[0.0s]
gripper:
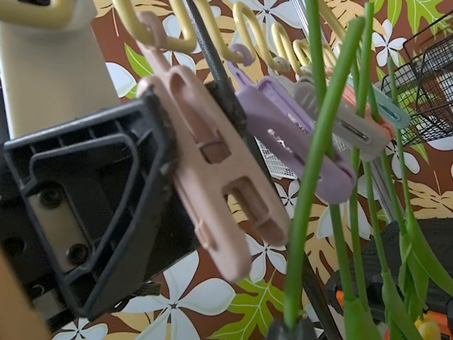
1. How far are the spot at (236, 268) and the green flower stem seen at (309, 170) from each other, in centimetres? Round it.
Approximately 3 cm
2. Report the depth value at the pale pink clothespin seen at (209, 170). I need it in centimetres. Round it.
Approximately 9 cm
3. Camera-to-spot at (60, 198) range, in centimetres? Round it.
Approximately 13 cm
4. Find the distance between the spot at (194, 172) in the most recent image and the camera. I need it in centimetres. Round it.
Approximately 9 cm
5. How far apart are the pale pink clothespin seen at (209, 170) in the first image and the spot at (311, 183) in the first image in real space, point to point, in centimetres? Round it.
Approximately 3 cm
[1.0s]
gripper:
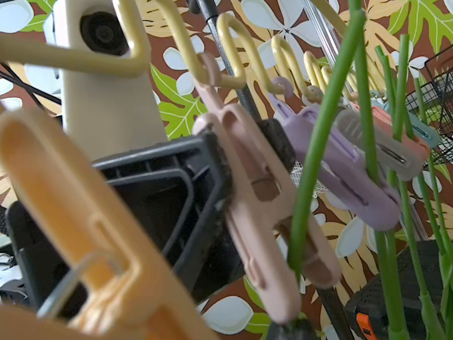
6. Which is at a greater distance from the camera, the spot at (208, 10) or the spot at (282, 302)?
The spot at (208, 10)
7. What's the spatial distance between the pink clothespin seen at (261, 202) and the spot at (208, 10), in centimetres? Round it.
Approximately 34 cm
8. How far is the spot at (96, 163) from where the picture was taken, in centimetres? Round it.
Approximately 13 cm
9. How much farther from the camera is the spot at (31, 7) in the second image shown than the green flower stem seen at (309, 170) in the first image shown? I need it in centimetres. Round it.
69 cm
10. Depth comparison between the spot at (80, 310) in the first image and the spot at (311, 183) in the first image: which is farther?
The spot at (80, 310) in the first image
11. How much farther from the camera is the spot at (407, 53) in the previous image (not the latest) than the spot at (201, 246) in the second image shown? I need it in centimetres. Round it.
49 cm
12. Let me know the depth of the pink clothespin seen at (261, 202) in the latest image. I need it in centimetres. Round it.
Approximately 9 cm
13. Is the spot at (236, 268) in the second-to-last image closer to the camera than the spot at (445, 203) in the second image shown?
Yes
